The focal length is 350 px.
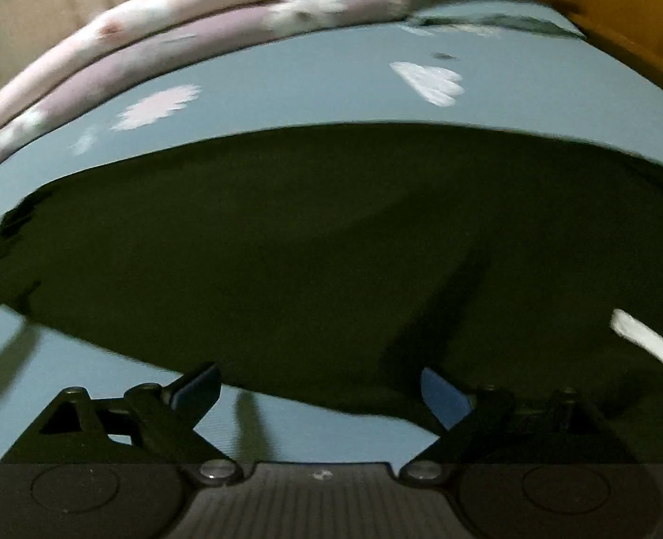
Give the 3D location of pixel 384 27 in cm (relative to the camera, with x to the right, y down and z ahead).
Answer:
(10.8, -48.3, 57.2)

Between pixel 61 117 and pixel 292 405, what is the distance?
2.996 ft

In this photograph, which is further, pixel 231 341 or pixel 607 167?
pixel 607 167

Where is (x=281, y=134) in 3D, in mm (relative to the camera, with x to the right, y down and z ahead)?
(-44, -122, 300)

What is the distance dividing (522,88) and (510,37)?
0.294 m

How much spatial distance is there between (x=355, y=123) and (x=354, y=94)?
3.52 inches

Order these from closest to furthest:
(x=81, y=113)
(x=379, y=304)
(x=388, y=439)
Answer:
1. (x=388, y=439)
2. (x=379, y=304)
3. (x=81, y=113)

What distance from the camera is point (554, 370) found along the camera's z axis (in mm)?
133

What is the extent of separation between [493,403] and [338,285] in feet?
0.397

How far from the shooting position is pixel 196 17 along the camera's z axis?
57.1 centimetres

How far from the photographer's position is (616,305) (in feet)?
0.503

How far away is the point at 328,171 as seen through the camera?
0.258 metres

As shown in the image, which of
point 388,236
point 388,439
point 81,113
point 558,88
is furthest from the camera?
point 81,113

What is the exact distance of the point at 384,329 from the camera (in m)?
0.173

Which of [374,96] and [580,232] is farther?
[374,96]

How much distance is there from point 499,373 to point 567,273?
85mm

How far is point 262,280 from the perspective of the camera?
0.673ft

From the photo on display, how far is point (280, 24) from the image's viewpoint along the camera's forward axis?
58.9 centimetres

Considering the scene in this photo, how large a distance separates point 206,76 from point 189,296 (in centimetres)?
48.6

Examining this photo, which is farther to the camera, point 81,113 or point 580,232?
point 81,113

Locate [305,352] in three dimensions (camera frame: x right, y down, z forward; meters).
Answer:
(-0.013, 0.041, 0.172)

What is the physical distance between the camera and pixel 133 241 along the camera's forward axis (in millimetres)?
252

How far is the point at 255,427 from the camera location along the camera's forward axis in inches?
6.18
